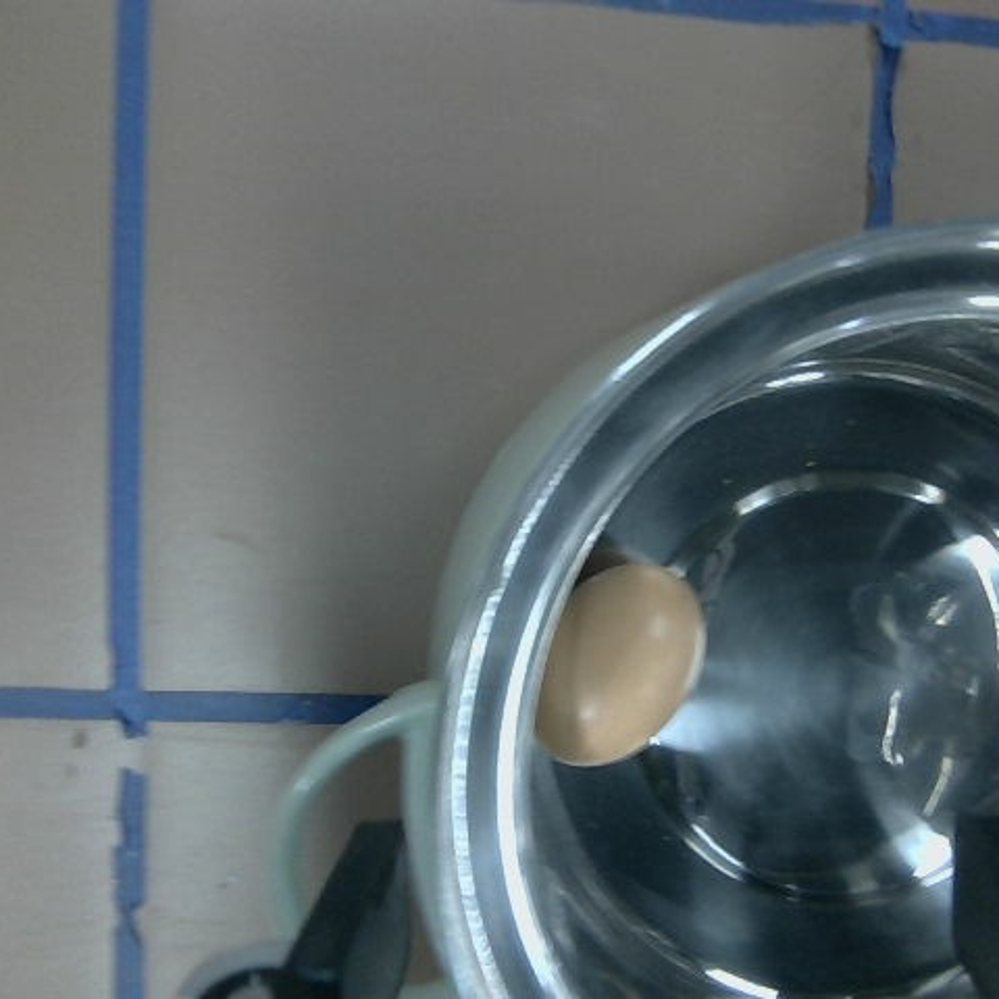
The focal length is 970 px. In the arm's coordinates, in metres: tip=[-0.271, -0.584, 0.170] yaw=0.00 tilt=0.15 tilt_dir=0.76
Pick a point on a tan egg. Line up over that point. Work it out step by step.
Tan egg: pixel (627, 644)
Going straight down, the gripper lands at: (612, 725)
Error right in the image ≈ 0.005 m
Error up in the image ≈ 0.020 m
Image right, in the arm's axes = (cos(yaw), sin(yaw)) = (cos(0.00), sin(0.00)) = (1.000, 0.000)
Image up, in the arm's axes = (-sin(yaw), cos(yaw)) = (0.000, 1.000)
Move = error right × image right + error up × image up = 0.005 × (1.000, 0.000) + 0.020 × (0.000, 1.000) = (0.005, 0.020) m
New position = tip + move = (-0.271, -0.584) + (0.005, 0.020) = (-0.266, -0.564) m
Distance to move = √(0.005² + 0.020²) = 0.021 m
Lined up to begin with (within 0.02 m)? 0.021 ≥ 0.02, so no
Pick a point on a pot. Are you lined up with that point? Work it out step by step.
Pot: pixel (941, 463)
Going straight down, the gripper lands at: (612, 725)
Error right in the image ≈ 0.105 m
Error up in the image ≈ 0.067 m
Image right, in the arm's axes = (cos(yaw), sin(yaw)) = (cos(0.00), sin(0.00)) = (1.000, 0.000)
Image up, in the arm's axes = (-sin(yaw), cos(yaw)) = (0.000, 1.000)
Move = error right × image right + error up × image up = 0.105 × (1.000, 0.000) + 0.067 × (0.000, 1.000) = (0.105, 0.067) m
New position = tip + move = (-0.271, -0.584) + (0.105, 0.067) = (-0.166, -0.517) m
Distance to move = √(0.105² + 0.067²) = 0.125 m
Lined up (within 0.02 m)? 0.125 ≥ 0.02, so no
